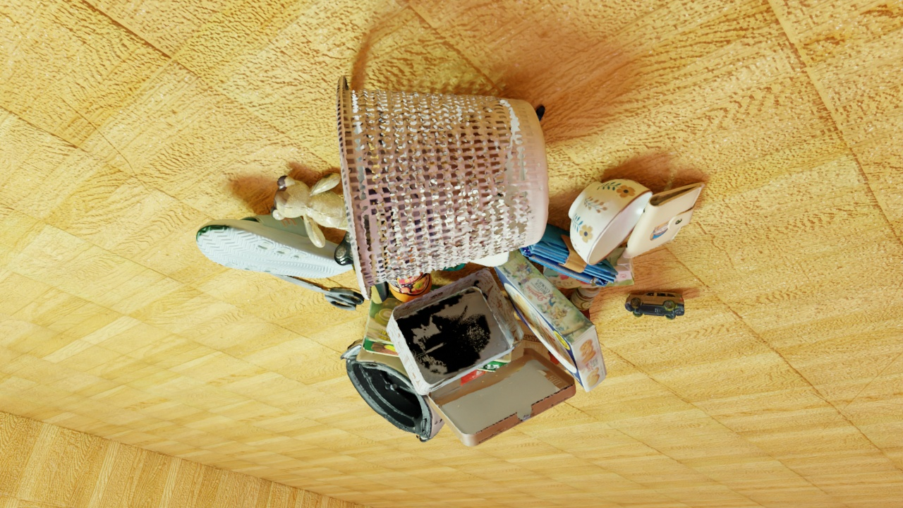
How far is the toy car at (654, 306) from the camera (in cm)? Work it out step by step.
Edges: (625, 302), (684, 306)
Physical span across the line of sight ≈ 9.3 cm
Span in pixels = √((684 − 625)² + (306 − 302)²) = 59 px
Focal length ≈ 650 px
Distance from the camera = focal length × physical span / span in pixels = 650 × 9.3 / 59 = 102.5 cm
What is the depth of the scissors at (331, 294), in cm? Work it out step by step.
Edges: (272, 274), (360, 294)
Physical span across the line of sight ≈ 15.4 cm
Span in pixels = √((360 − 272)² + (294 − 274)²) = 90 px
Distance from the camera = focal length × physical span / span in pixels = 650 × 15.4 / 90 = 111.2 cm
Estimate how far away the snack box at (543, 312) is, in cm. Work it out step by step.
Edges: (502, 264), (605, 376)
Physical span across the line of sight ≈ 22.5 cm
Span in pixels = √((605 − 502)² + (376 − 264)²) = 152 px
Distance from the camera = focal length × physical span / span in pixels = 650 × 22.5 / 152 = 96.2 cm
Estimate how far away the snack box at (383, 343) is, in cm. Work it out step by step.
Edges: (367, 319), (509, 361)
Physical span across the line of sight ≈ 24.4 cm
Span in pixels = √((509 − 367)² + (361 − 319)²) = 148 px
Distance from the camera = focal length × physical span / span in pixels = 650 × 24.4 / 148 = 107.2 cm
